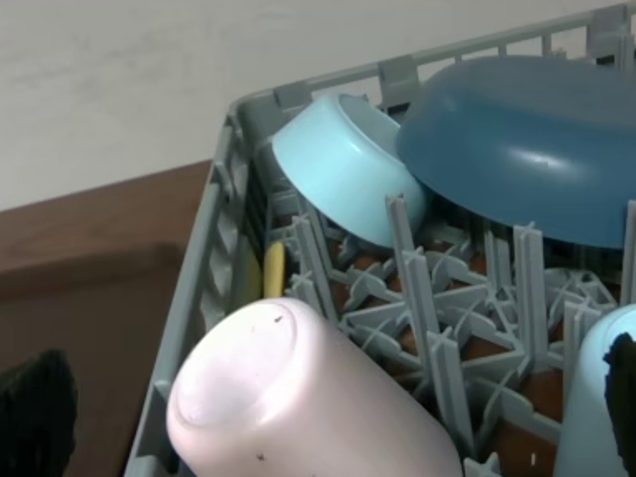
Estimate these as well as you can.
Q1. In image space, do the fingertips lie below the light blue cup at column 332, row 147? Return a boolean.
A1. True.

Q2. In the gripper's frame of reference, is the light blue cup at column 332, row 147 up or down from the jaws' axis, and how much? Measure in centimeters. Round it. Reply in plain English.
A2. The gripper's vertical error to the light blue cup at column 332, row 147, expressed in its own frame, is 4cm down.

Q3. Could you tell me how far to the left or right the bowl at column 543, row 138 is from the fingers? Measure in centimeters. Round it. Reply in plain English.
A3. To line the gripper up with the bowl at column 543, row 138, it needs to move 11cm right.

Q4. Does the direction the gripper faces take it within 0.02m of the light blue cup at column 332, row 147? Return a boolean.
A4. false

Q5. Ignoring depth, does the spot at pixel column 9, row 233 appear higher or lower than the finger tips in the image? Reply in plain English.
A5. In the image, the spot at pixel column 9, row 233 appears higher than the finger tips.

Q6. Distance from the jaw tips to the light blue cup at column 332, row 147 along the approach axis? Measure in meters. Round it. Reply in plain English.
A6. The fingertips would draw level with the light blue cup at column 332, row 147 after a forward move of 0.24m.

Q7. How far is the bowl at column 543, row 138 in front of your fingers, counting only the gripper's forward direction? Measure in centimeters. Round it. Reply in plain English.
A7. Moving straight along its axis, the tool tip reaches the level of the bowl at column 543, row 138 after 19cm.

